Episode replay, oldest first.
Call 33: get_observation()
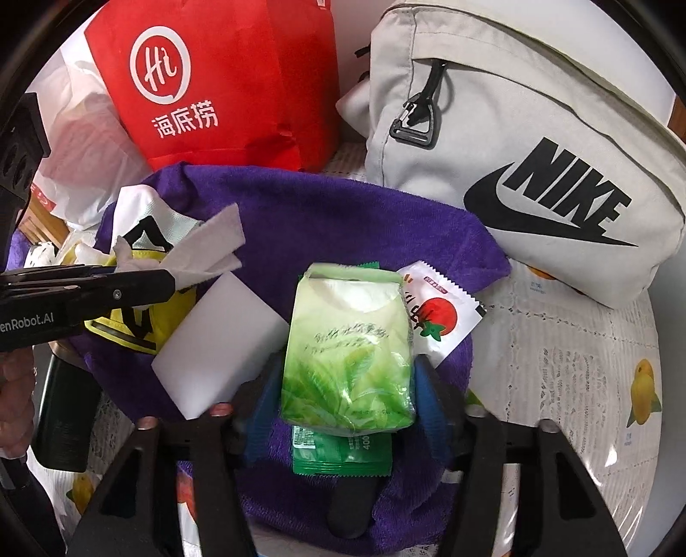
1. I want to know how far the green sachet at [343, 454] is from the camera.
About 11 centimetres.
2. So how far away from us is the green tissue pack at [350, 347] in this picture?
The camera is 11 centimetres from the green tissue pack at [350, 347].
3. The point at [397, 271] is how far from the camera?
Maybe 16 centimetres.
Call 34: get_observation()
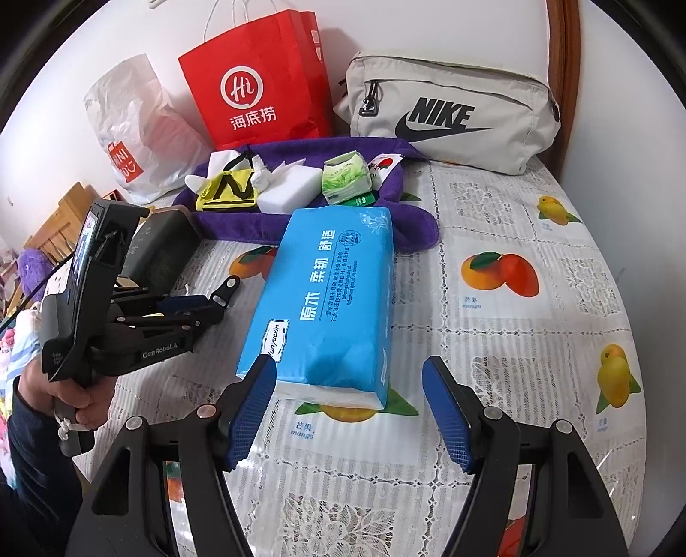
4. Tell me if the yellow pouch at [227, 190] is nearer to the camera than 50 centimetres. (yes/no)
Yes.
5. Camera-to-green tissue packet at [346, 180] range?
28 centimetres, roughly.
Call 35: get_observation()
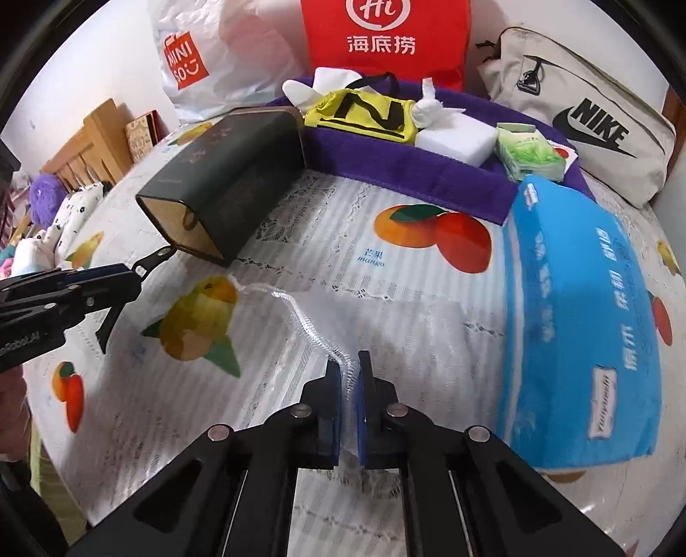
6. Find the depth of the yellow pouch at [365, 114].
I'd say 21 centimetres.
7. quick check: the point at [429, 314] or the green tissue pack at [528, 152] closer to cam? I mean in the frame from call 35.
The point at [429, 314], it seems.
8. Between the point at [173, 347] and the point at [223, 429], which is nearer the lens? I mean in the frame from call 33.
It's the point at [223, 429].
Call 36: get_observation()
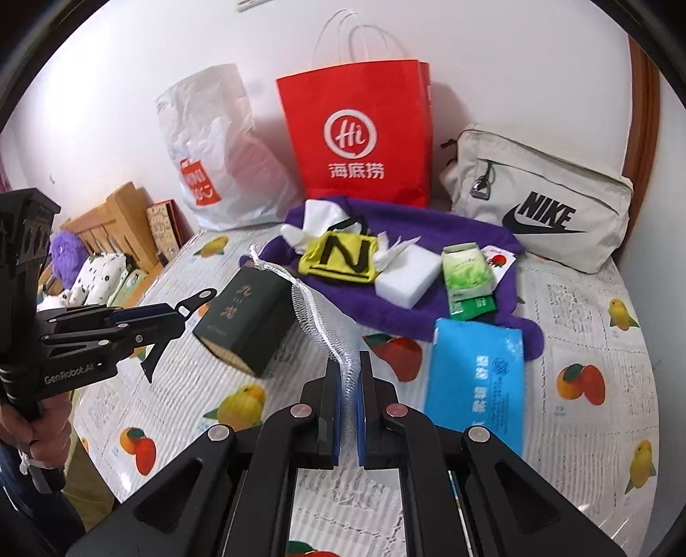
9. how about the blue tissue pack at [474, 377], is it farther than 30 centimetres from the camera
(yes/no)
No.
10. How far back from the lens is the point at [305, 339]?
It's roughly 31 centimetres from the lens.
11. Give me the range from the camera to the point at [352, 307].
30 centimetres or so.
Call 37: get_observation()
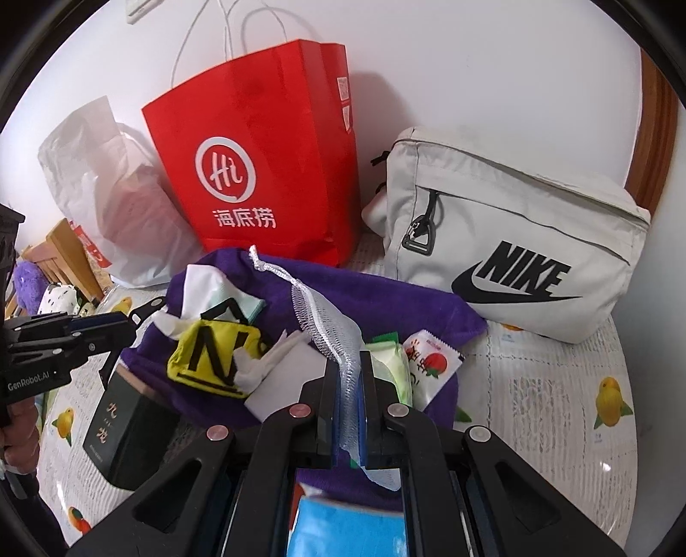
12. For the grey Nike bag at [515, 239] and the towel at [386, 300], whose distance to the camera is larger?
The towel is further.
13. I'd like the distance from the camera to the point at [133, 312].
Roughly 16 centimetres.
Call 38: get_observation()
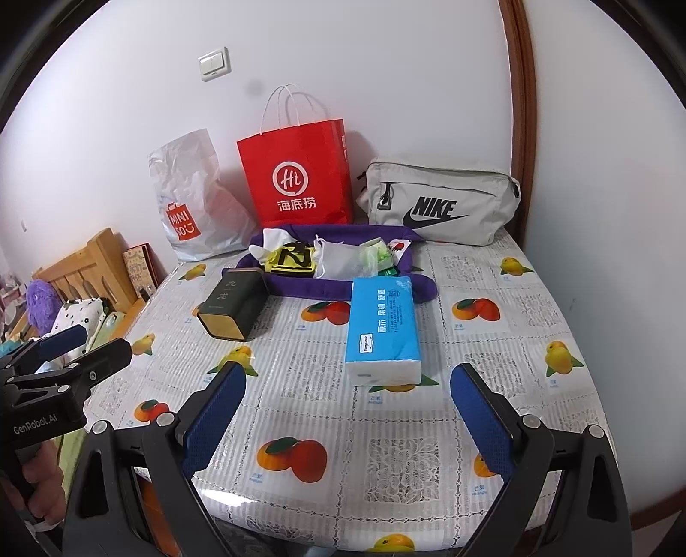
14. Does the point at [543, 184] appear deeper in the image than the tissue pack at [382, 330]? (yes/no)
Yes.
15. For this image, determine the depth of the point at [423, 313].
Close to 40 centimetres.
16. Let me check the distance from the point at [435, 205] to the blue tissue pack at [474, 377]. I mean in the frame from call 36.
Looks like 38 centimetres.
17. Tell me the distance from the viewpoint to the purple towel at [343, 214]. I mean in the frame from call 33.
About 19 centimetres.
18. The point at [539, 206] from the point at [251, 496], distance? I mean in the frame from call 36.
Roughly 43 centimetres.
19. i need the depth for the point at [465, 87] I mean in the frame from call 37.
Estimated at 23 centimetres.
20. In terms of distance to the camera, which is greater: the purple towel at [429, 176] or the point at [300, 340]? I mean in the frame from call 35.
The more distant is the purple towel at [429, 176].
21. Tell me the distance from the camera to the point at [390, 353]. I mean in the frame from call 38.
29 centimetres from the camera.
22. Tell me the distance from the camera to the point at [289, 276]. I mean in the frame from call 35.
16 centimetres from the camera.
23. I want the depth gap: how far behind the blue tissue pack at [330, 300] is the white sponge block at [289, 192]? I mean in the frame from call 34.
13 centimetres, approximately.
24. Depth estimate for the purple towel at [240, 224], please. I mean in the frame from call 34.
28 centimetres.
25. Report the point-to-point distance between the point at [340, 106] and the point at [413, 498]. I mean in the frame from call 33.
Roughly 27 centimetres in a straight line.
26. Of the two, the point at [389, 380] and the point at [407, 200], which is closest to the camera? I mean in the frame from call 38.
Should be the point at [389, 380].
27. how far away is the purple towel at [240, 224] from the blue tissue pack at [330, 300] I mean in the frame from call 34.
Roughly 18 centimetres in a straight line.
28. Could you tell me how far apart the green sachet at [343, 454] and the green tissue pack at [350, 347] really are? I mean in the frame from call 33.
6 centimetres
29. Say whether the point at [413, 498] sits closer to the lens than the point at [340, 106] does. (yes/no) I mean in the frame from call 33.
Yes.
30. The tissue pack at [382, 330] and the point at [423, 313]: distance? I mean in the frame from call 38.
Roughly 12 centimetres.
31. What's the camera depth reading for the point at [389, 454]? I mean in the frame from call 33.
Around 11 centimetres.
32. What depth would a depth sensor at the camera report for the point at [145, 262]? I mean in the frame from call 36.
The depth is 80 centimetres.
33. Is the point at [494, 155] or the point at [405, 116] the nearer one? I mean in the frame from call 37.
It looks like the point at [494, 155] is nearer.
